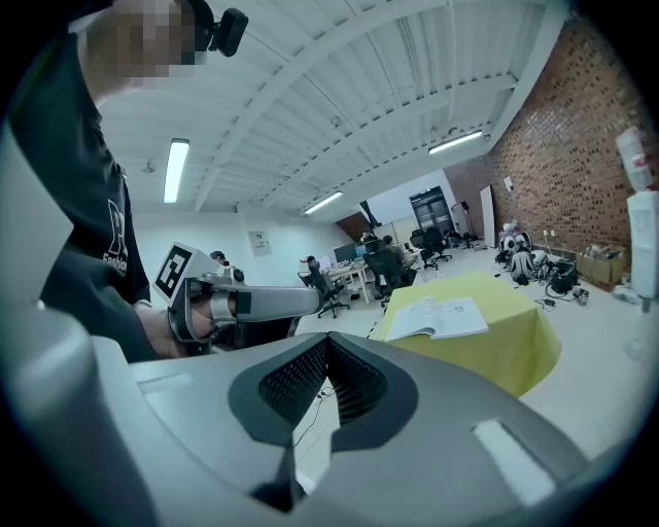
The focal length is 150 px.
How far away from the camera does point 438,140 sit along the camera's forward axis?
2604mm

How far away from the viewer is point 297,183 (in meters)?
2.963

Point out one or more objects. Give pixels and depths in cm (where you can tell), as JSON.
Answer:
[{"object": "table", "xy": [515, 345]}, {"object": "book", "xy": [438, 318], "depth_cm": 48.1}]

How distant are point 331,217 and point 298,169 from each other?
2660 mm

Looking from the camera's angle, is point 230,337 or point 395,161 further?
point 395,161

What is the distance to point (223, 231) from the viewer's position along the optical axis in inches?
112.52

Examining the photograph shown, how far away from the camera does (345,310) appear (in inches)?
119.38

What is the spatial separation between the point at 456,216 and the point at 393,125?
20.361 feet

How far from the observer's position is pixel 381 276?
2237mm

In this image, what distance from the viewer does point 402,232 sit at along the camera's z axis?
5.781 metres

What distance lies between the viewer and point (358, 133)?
82.98 inches

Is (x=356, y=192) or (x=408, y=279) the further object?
(x=356, y=192)

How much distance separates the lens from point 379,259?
2.159 metres

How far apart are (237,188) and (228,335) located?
3.423 meters

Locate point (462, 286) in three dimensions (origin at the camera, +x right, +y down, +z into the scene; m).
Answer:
(0.693, 0.151, 0.665)

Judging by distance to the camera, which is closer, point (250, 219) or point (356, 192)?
point (250, 219)

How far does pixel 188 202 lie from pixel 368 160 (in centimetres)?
383.5

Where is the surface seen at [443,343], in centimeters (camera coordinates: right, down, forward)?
(37.1, 28.1, 40.9)
